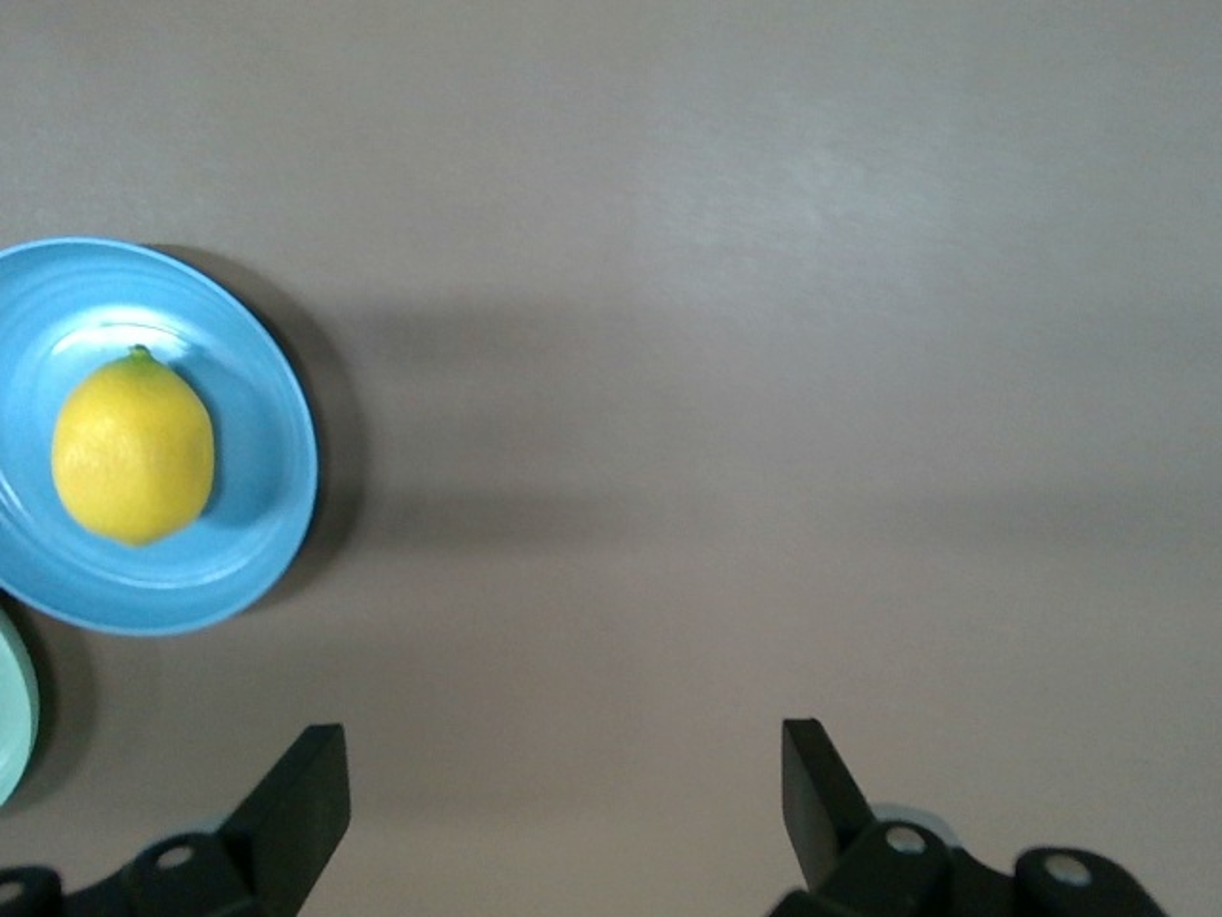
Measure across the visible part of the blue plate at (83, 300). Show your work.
Real size: about 19.2 cm
Edges: (159, 255), (159, 633)
Apparent size = 633 - 255 = 378 px
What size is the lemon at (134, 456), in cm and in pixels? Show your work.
Real size: about 7.8 cm
Edges: (86, 378), (179, 529)
Apparent size = sqrt((179 - 86)^2 + (529 - 378)^2) = 177 px
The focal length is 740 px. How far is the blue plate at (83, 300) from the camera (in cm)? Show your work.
Depth = focal length * real size / apparent size = 740 * 19.2 / 378 = 37.6 cm
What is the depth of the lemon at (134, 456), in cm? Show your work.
Depth = focal length * real size / apparent size = 740 * 7.8 / 177 = 32.6 cm
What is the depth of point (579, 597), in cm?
40.1
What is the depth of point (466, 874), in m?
0.45
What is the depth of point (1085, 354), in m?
0.37
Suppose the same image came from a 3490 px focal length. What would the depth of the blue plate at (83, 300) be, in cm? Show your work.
Depth = focal length * real size / apparent size = 3490 * 19.2 / 378 = 177.3 cm
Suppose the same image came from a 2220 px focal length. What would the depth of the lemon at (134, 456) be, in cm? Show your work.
Depth = focal length * real size / apparent size = 2220 * 7.8 / 177 = 97.8 cm
